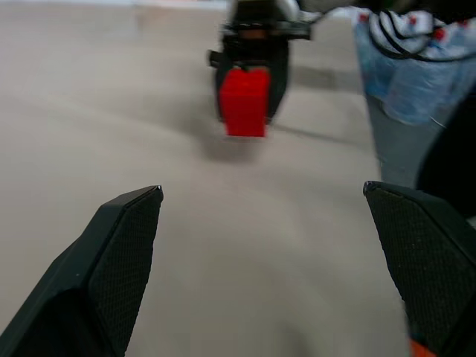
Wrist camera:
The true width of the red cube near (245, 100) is 0.031 m.
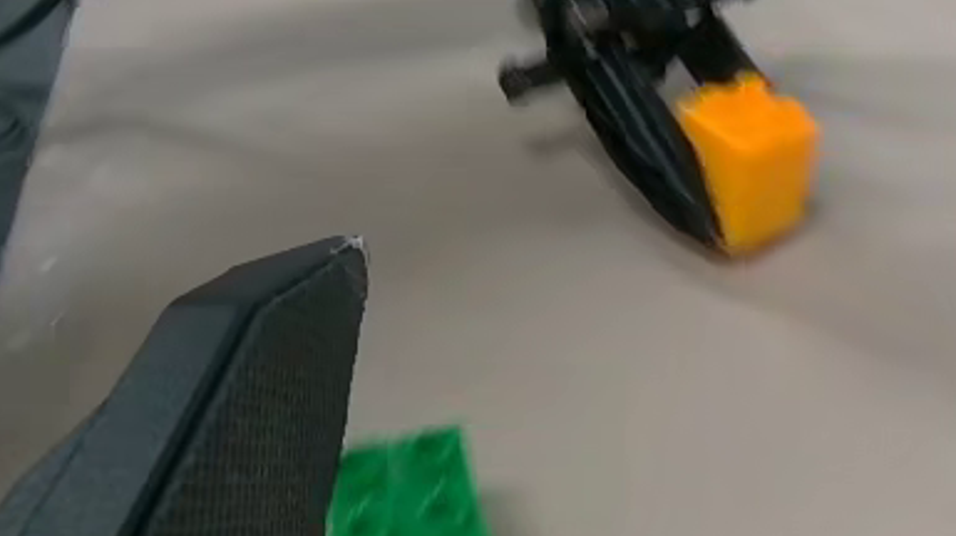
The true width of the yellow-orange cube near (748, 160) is 0.035 m.
